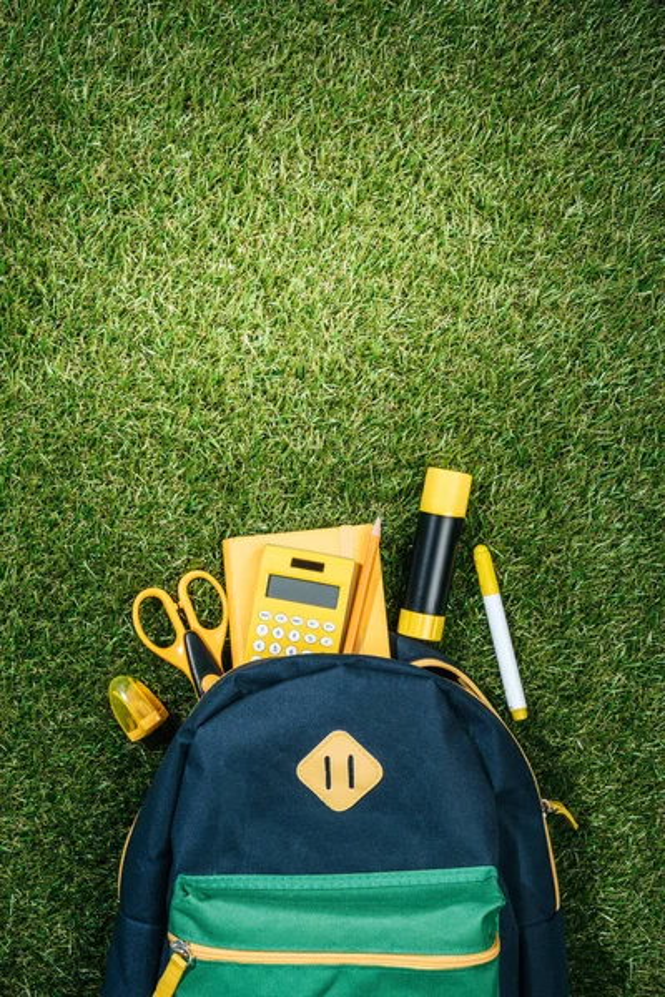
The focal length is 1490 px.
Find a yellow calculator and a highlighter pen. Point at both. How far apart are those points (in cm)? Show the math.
Yellow calculator: at (300, 604), depth ≈ 110.0 cm
Highlighter pen: at (499, 633), depth ≈ 115.4 cm
Difference in the image plane ≈ 15.5 cm
Depth difference = 115.4 - 110.0 = 5.4 cm
Distance = √(difference in the image plane² + depth difference²) = √(15.5² + 5.4²) = 16.4 cm
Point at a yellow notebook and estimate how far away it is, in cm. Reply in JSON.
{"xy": [310, 542], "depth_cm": 113.9}
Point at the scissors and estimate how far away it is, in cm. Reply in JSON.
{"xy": [188, 632], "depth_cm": 111.8}
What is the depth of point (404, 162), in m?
1.171
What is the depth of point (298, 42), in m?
1.163
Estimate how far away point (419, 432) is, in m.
1.171
